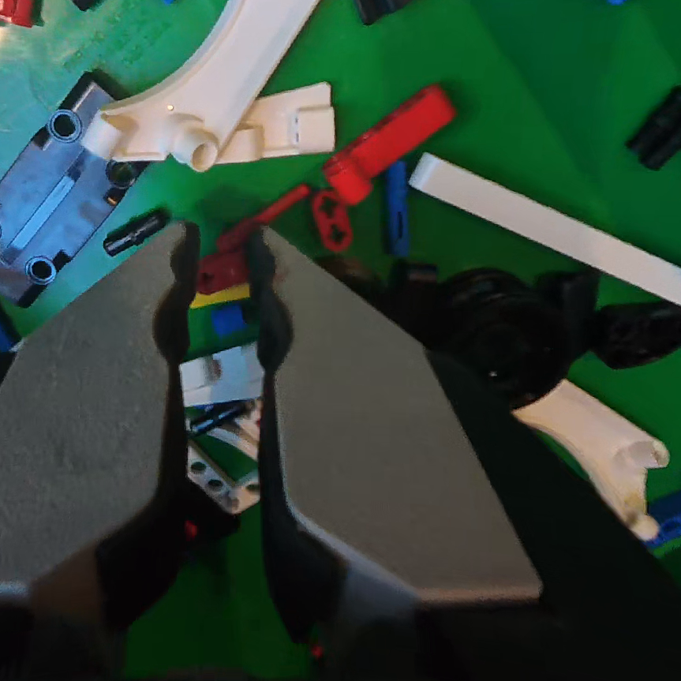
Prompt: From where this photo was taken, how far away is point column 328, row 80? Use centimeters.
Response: I'd say 14.2 cm.

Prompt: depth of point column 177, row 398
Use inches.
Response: Close to 3.4 in.

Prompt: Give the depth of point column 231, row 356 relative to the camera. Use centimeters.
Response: About 16.4 cm from the camera.

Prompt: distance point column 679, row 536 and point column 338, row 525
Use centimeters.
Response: That's roughly 19.6 cm.

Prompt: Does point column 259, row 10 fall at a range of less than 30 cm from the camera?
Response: Yep

